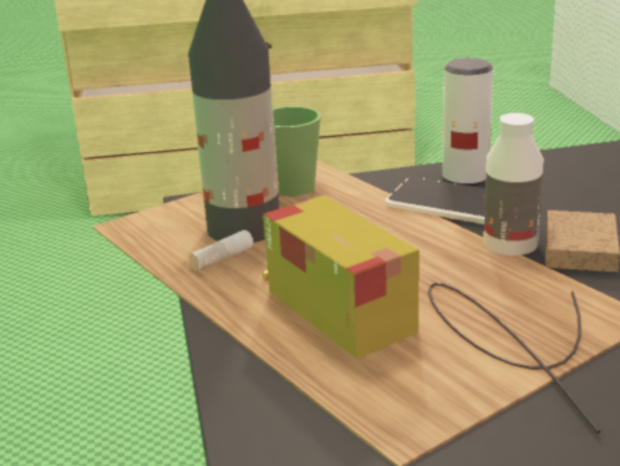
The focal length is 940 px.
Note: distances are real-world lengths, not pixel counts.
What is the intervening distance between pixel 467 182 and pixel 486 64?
0.431 feet

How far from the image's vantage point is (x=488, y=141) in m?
1.030

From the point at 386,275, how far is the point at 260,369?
0.408 feet

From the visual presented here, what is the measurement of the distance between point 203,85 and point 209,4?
0.241 ft

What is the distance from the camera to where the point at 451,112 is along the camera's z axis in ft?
3.323

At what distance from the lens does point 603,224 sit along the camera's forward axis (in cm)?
89.2

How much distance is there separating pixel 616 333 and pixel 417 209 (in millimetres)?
279

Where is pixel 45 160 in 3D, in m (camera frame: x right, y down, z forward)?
(-0.790, -0.218, 2.834)

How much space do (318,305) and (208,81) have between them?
0.241 meters

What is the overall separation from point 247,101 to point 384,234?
0.203 m

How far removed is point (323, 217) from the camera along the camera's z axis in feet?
2.629

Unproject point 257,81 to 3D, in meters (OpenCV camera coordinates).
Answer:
(-0.049, -0.140, 0.874)

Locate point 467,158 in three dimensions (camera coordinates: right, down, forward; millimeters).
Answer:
(173, -81, 1027)

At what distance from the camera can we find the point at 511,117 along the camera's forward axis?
0.859 m

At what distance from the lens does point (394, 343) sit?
0.763 metres

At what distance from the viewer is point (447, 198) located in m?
0.991

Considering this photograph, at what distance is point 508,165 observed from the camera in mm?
852

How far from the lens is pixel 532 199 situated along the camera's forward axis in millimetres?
867
